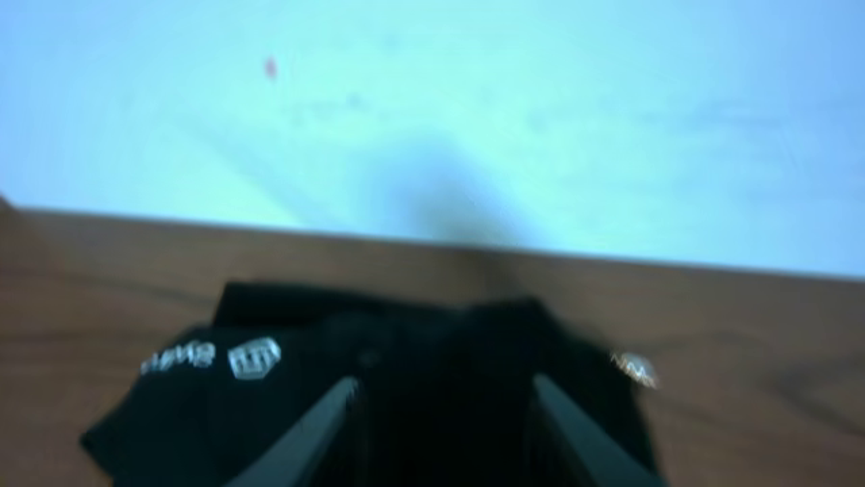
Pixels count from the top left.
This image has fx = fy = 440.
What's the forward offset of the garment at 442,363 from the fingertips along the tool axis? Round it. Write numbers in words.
five inches
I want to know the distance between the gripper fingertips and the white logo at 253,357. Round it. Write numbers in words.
seven inches
